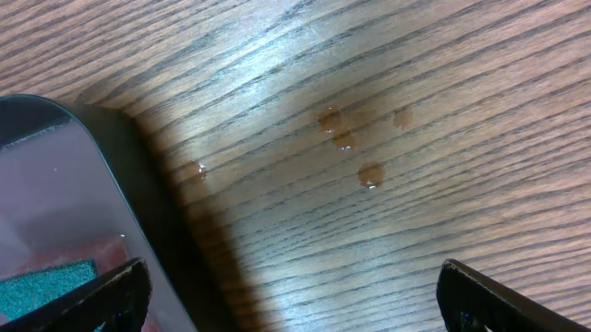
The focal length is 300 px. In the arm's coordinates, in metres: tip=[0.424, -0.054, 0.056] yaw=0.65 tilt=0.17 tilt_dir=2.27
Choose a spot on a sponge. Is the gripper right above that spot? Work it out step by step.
Sponge: pixel (46, 286)
Spot straight below the gripper: (294, 202)
Offset right in the picture: about -0.112 m
Offset up in the picture: about -0.029 m
Picture right, in the arm's axes = (cos(yaw), sin(yaw)) = (cos(0.65), sin(0.65)) = (0.796, 0.605)
Picture up, in the arm's axes = (-sin(yaw), cos(yaw)) = (-0.605, 0.796)
Move = offset right * picture right + offset up * picture up = -0.112 * (0.796, 0.605) + (-0.029) * (-0.605, 0.796) = (-0.072, -0.091) m
Goal = tip + move = (0.424, -0.054) + (-0.072, -0.091) = (0.352, -0.145) m
Length of the move = sqrt((-0.072)^2 + (-0.091)^2) = 0.116 m
Lined up (within 0.02 m)? 0.116 >= 0.02, so no
